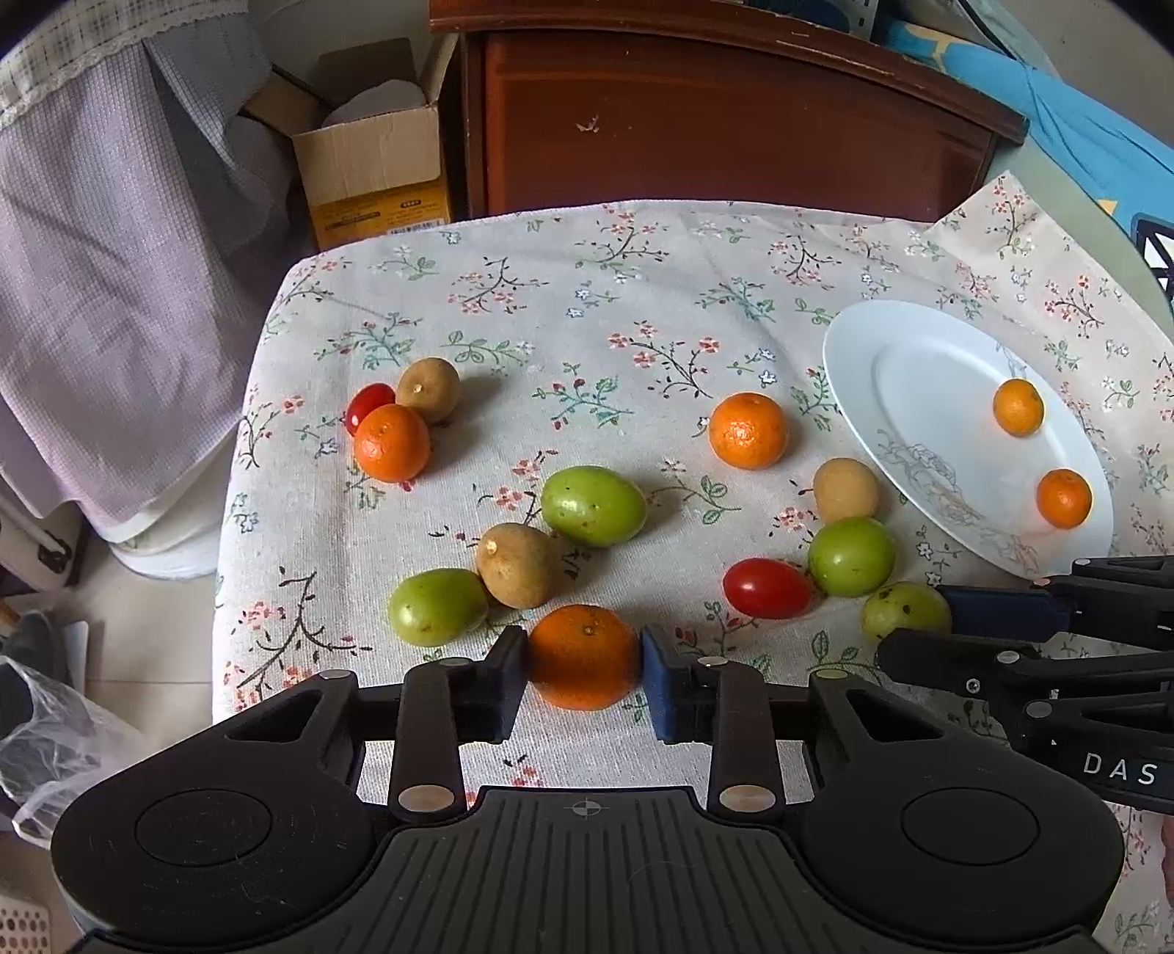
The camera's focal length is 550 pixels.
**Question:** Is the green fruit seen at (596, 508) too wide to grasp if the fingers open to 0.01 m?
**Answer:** Yes

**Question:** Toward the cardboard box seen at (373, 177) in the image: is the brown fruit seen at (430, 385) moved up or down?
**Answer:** up

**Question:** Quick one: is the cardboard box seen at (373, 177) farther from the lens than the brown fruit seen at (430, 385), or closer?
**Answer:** farther

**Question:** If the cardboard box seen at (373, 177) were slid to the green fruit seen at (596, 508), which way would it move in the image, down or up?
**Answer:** down

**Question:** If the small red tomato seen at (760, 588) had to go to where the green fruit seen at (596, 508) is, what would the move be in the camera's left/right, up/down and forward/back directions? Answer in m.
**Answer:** 0.054 left, 0.026 up and 0.007 forward

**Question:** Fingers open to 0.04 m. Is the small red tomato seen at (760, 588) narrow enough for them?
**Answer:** Yes

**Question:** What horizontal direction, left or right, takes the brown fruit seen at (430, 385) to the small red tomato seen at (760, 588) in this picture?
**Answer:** right

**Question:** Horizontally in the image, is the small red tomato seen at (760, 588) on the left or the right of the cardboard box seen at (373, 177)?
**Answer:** right

